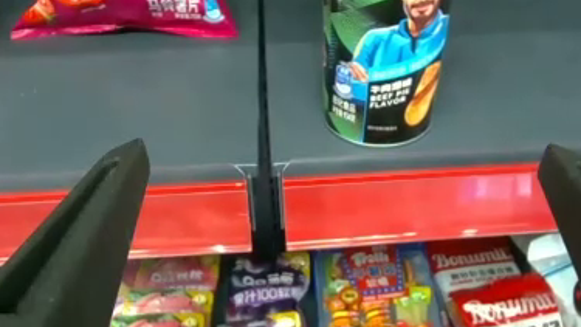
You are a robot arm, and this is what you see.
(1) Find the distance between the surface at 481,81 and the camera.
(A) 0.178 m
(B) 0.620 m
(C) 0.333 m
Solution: (C)
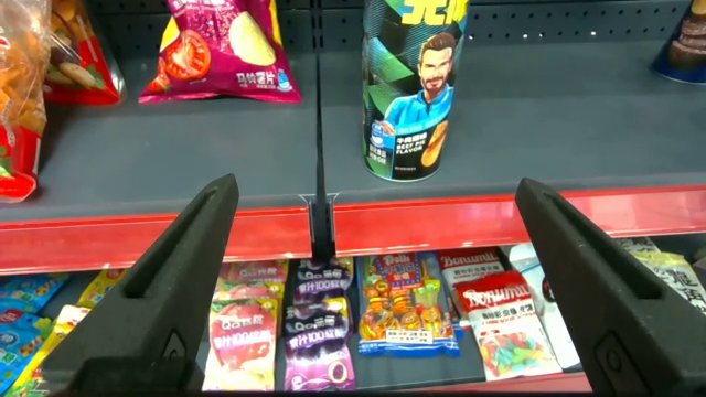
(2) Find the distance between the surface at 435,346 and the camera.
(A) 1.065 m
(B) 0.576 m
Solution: (B)
